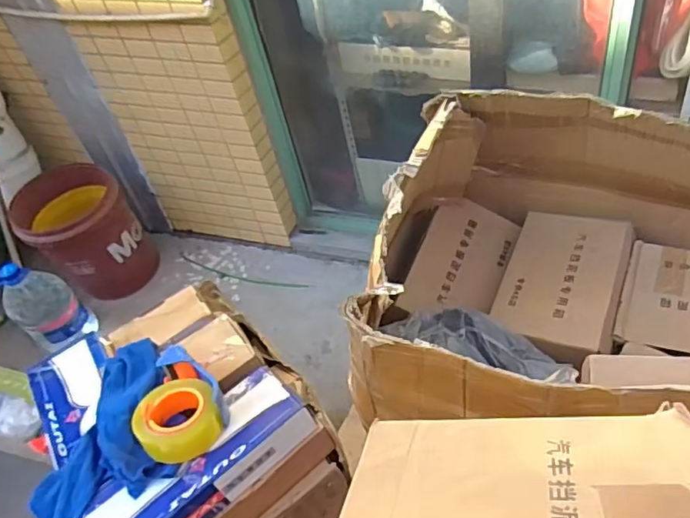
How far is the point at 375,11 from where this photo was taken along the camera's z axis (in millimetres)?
1430

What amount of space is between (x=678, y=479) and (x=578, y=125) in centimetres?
71.4

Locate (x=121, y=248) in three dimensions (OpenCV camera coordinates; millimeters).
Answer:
(-647, -24, 1830)

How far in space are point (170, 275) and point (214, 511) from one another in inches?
49.33

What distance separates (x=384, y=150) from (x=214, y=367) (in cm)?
99.7

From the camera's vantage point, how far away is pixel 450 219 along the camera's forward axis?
109.5 cm

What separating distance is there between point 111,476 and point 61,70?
1.336 m

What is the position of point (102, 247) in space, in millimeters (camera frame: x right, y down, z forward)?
(-689, -28, 1801)

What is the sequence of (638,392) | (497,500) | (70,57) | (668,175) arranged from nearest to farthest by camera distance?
(497,500) < (638,392) < (668,175) < (70,57)

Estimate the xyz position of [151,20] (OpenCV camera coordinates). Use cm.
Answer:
(-46.4, -58.8, 153.4)

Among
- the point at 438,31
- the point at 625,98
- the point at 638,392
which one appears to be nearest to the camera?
the point at 638,392

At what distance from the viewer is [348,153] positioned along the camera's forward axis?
1.784 meters

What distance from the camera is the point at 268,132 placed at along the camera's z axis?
5.594 ft

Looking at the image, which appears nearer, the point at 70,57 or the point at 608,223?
the point at 608,223

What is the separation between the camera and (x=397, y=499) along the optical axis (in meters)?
0.373

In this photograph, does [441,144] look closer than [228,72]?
Yes

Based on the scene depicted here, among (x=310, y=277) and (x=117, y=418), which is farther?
(x=310, y=277)

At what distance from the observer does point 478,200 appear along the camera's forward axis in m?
1.132

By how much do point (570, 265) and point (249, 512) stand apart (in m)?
0.662

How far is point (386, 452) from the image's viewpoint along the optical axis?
1.377 feet

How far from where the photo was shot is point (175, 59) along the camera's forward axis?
1.584m

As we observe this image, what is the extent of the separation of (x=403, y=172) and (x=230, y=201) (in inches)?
44.22

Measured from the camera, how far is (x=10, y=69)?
188.7 centimetres
